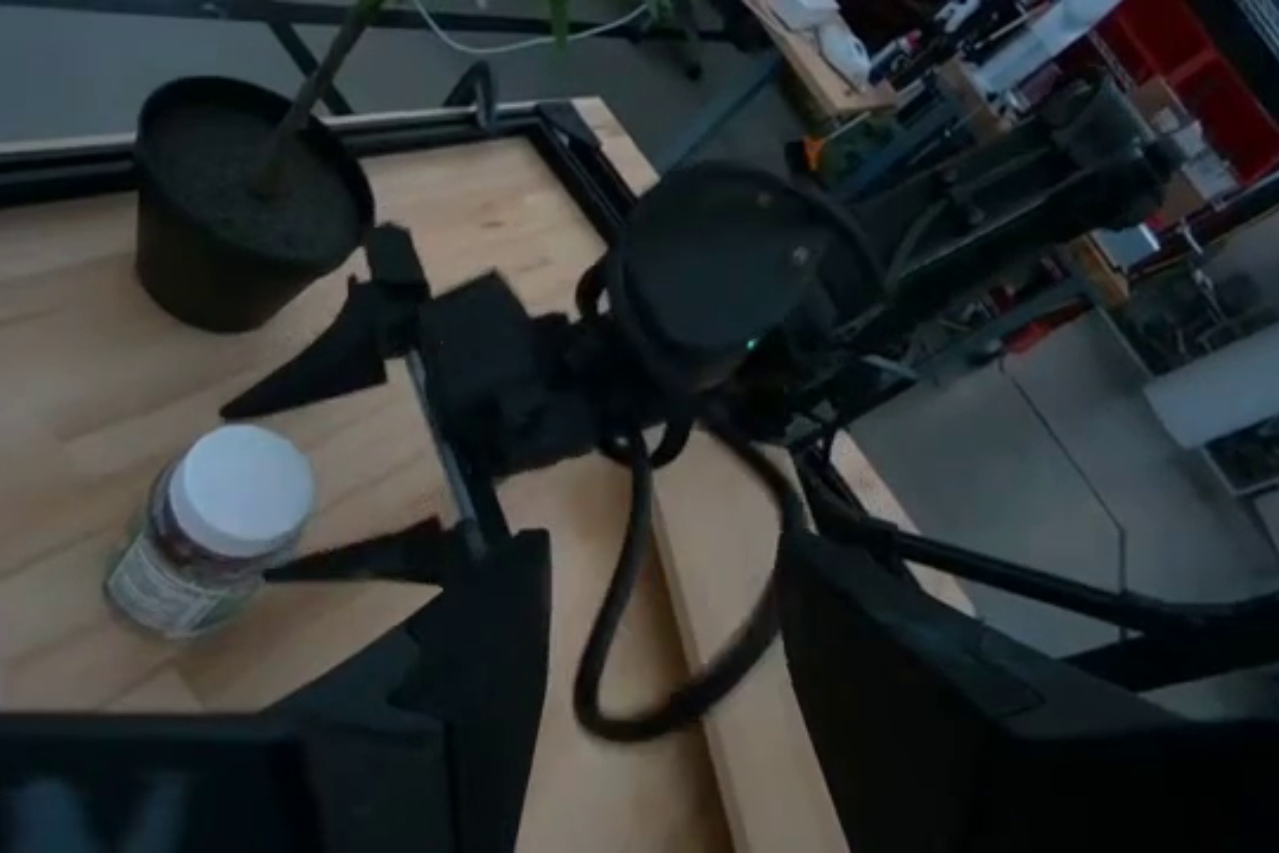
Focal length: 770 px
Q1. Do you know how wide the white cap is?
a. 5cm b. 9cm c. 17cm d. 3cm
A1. a

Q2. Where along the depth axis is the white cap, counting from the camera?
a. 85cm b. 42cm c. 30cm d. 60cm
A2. c

